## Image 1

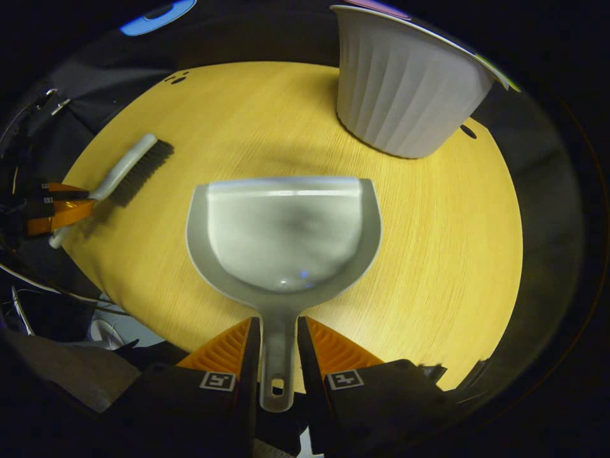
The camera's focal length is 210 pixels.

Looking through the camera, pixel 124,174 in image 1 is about 189 mm away.
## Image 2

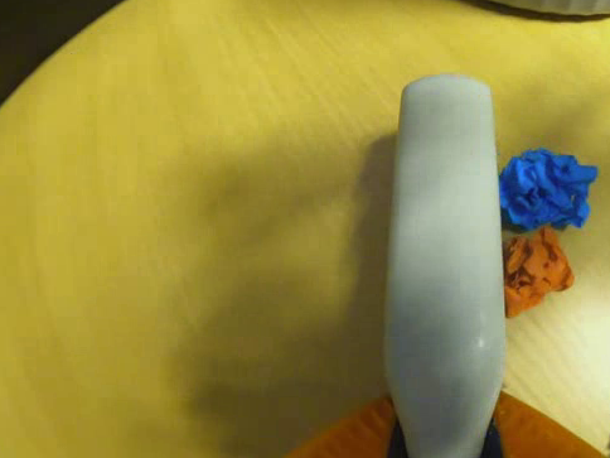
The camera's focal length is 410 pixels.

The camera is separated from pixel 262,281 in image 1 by 180 mm.
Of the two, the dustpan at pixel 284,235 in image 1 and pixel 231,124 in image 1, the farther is pixel 231,124 in image 1.
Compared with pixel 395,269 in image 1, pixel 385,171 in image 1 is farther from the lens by 48 mm.
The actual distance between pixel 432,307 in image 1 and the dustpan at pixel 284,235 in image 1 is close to 208 mm.
